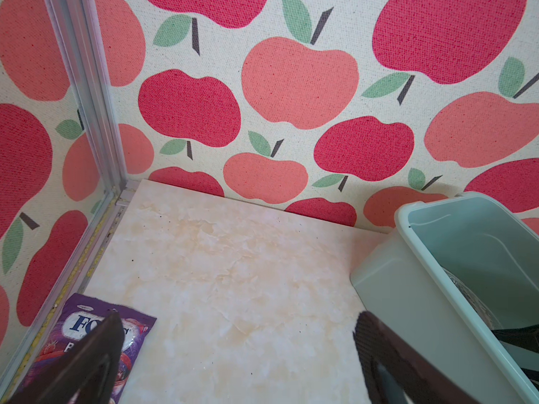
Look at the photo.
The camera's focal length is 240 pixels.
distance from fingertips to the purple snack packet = 36 centimeters
